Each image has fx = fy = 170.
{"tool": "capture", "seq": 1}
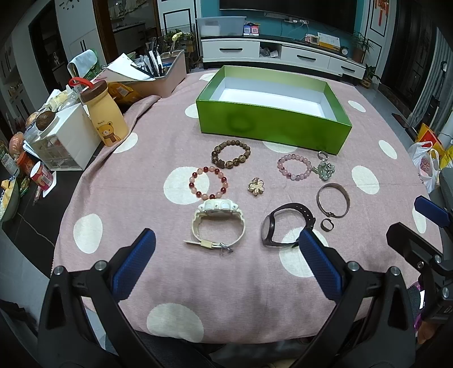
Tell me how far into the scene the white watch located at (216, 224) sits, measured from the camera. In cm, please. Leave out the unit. 22.3
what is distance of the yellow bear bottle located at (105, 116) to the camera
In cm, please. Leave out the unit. 27.0
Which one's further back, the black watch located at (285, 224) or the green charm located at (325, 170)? green charm
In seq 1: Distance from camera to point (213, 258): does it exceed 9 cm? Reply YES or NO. YES
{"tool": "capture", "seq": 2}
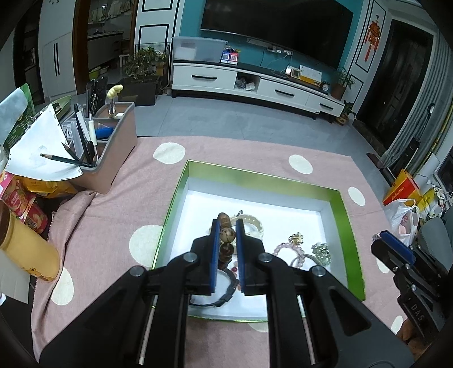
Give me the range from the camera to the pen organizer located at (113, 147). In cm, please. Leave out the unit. 26.1
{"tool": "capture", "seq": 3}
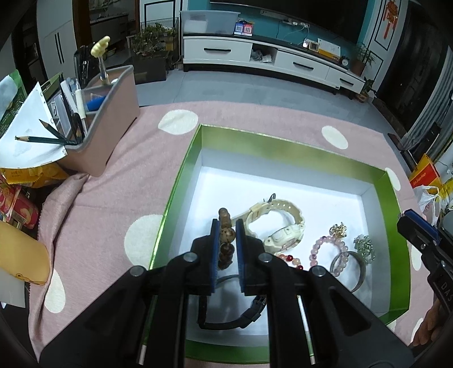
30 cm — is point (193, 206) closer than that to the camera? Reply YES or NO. YES
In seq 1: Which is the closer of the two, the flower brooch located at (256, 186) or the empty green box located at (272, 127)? flower brooch
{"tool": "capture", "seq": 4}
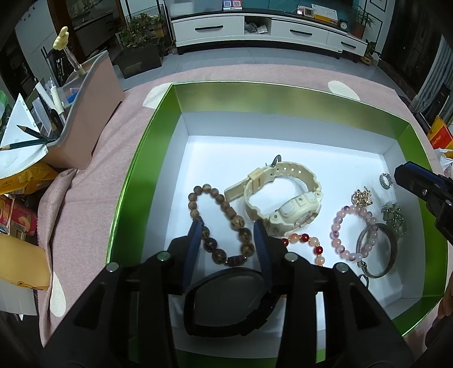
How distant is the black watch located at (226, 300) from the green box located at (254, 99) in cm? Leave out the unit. 16.9
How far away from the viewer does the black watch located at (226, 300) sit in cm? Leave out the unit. 11.4
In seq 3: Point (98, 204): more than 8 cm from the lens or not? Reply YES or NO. YES
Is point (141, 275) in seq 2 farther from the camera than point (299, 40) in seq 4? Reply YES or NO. NO
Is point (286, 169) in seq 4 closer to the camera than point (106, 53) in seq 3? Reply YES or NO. YES
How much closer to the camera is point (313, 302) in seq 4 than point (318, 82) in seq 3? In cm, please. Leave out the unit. 143.1
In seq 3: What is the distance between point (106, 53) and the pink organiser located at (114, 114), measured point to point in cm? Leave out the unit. 305.0
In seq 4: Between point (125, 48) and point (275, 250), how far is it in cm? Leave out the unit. 185.9
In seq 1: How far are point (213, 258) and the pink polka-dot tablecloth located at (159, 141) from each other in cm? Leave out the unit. 24.1
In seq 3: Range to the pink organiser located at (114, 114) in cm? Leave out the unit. 21.2
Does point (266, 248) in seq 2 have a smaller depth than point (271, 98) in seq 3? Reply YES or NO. YES
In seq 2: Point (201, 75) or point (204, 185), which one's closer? point (204, 185)
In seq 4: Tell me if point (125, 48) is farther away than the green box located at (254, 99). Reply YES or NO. YES
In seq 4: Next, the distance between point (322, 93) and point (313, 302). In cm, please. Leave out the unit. 15.0
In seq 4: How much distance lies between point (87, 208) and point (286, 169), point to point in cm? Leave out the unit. 22.5
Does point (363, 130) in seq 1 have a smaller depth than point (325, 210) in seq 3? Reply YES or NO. NO
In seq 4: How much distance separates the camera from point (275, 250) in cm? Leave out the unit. 8.4
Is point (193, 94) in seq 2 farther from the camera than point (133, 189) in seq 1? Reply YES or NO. YES
